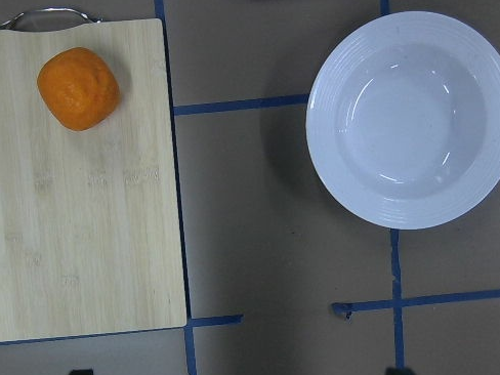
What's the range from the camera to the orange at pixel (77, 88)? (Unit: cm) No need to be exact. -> 43cm
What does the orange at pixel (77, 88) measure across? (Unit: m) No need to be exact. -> 0.07m
